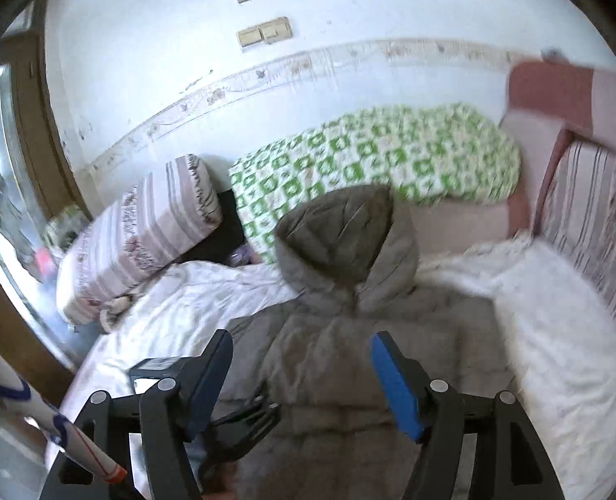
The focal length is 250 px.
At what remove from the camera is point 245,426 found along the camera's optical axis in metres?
0.193

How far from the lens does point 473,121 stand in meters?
0.505

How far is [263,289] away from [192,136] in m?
0.622

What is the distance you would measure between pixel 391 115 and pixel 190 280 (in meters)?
0.708

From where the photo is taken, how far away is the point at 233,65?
65.3 cm

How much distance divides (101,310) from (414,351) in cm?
86.4

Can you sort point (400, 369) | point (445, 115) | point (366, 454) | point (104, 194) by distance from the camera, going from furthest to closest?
point (104, 194) > point (445, 115) > point (366, 454) > point (400, 369)

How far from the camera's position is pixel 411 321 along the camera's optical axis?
407 millimetres

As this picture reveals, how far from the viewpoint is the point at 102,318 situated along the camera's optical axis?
0.583 m

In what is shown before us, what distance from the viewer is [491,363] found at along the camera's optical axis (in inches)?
10.65

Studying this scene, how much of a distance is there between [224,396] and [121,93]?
3.769 ft

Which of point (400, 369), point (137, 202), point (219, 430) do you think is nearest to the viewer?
point (400, 369)

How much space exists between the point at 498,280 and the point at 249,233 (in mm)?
601

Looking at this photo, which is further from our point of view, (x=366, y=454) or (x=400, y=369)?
(x=366, y=454)

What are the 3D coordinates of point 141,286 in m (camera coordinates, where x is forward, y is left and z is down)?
(0.673, 0.527, 0.109)

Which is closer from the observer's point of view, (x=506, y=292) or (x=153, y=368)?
(x=153, y=368)

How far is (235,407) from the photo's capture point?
0.327 meters

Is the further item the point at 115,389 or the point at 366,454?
the point at 115,389

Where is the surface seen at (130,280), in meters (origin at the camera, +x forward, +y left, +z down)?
(0.646, 0.554, 0.085)

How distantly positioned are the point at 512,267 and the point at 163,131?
1.190 metres

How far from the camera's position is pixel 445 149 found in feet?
1.497

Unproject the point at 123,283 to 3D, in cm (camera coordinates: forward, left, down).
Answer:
(63.9, 58.1, 9.5)

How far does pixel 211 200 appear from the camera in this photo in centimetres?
66.1
